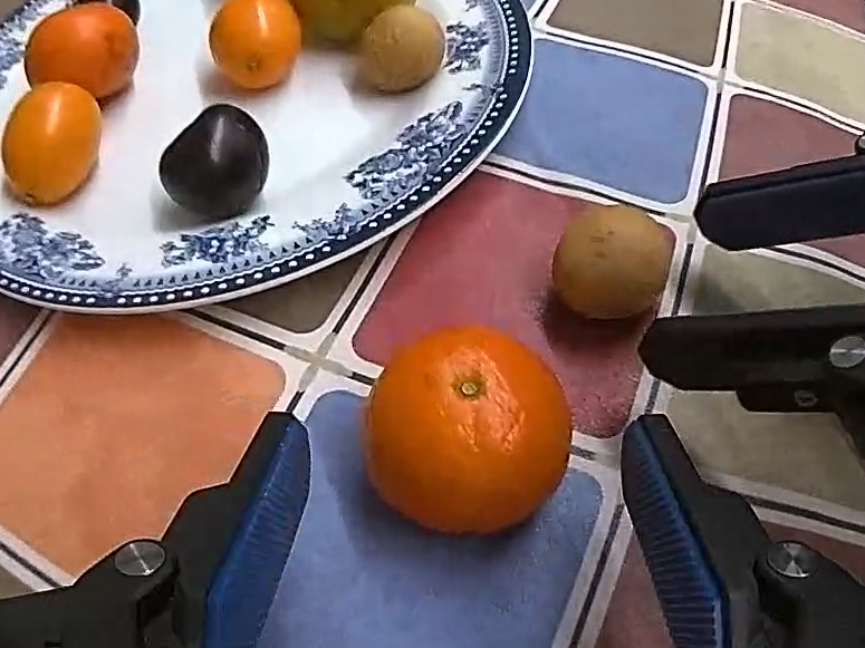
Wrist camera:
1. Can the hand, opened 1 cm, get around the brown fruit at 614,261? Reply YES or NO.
NO
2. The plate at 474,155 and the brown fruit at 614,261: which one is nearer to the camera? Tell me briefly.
The closer one is the brown fruit.
